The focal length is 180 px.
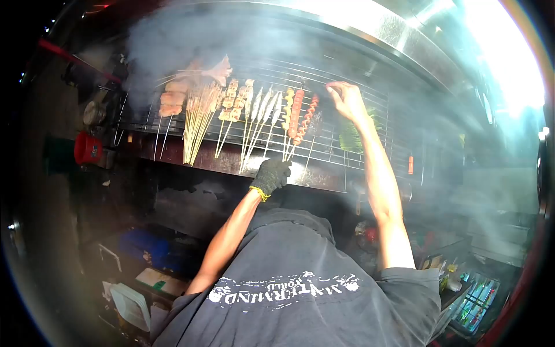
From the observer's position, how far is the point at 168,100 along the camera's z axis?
509 mm

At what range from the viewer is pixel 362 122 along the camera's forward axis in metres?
0.396

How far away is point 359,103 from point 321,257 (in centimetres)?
37.8

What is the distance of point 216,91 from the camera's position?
1.739 ft

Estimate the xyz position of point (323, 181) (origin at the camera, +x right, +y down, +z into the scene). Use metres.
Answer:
(0.196, 0.032, 0.758)

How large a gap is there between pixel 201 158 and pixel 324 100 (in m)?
0.539

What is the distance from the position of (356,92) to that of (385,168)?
204mm

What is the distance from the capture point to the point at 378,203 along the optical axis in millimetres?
373

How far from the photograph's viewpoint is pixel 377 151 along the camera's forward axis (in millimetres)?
388

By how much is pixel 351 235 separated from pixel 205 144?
5.085 feet

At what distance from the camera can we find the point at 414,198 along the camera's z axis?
0.739 meters

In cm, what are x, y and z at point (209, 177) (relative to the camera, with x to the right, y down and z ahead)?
(-55.1, 2.9, 135.3)

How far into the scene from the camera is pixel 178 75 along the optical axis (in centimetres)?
50.2

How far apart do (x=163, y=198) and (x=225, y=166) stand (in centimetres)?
99.4

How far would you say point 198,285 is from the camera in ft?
0.935

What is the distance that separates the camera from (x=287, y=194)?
1494 millimetres

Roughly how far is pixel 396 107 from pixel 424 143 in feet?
0.725

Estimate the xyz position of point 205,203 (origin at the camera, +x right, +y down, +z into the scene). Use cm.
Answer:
(-58.3, 23.6, 133.8)
